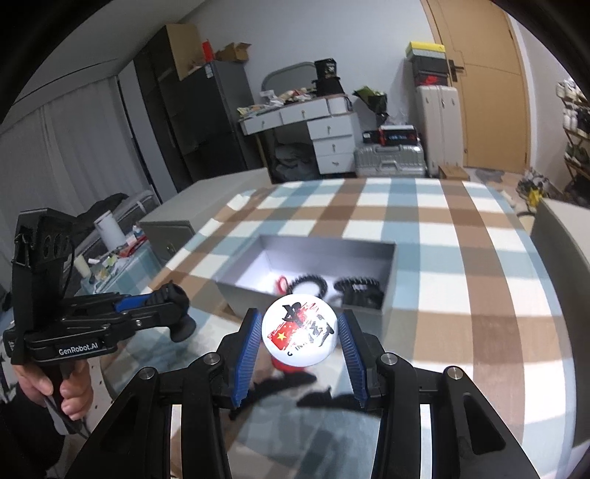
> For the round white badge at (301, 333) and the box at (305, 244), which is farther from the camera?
box
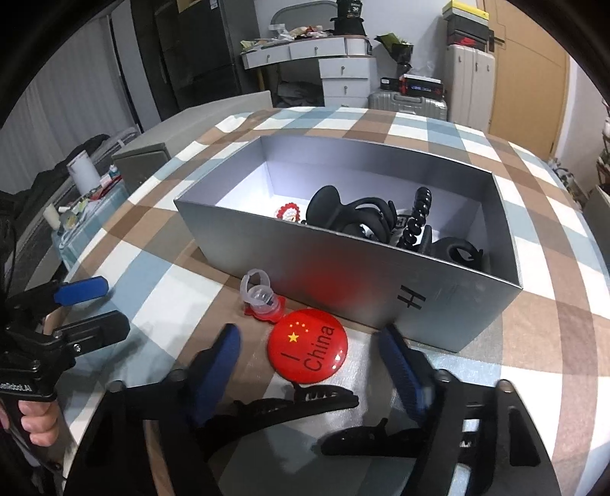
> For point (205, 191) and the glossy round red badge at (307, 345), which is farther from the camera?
point (205, 191)
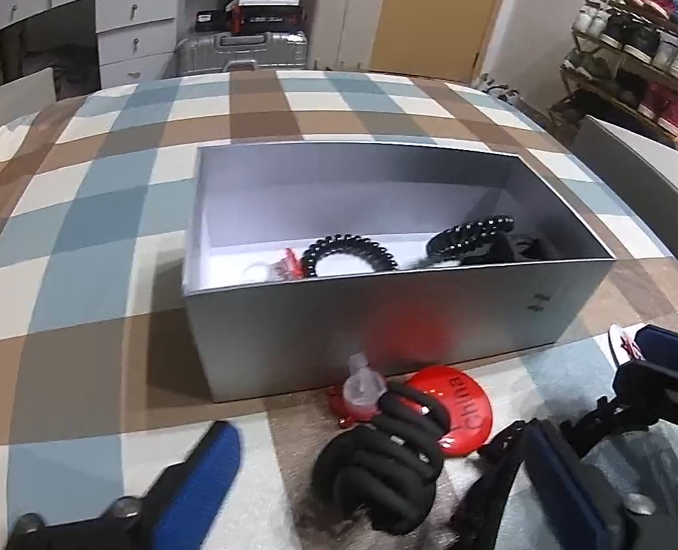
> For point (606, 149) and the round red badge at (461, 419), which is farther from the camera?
point (606, 149)
